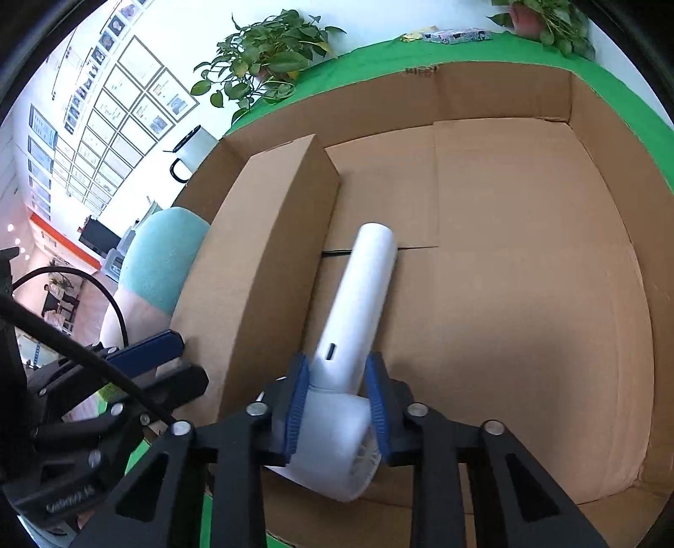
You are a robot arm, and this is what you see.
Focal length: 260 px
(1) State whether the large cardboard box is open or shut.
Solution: Open at the top
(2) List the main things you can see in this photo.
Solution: A white hair dryer, cardboard boxes, black and blue gripper fingers, potted green plants, a white jug with a black handle, a green table covering and framed papers on a wall.
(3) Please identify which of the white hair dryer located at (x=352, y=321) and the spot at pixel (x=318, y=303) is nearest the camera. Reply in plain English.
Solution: Comparing the white hair dryer located at (x=352, y=321) and the spot at pixel (x=318, y=303), the smaller distance from the camera belongs to the white hair dryer located at (x=352, y=321).
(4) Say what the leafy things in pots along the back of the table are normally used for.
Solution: They are potted plants, normally used to decorate a room.
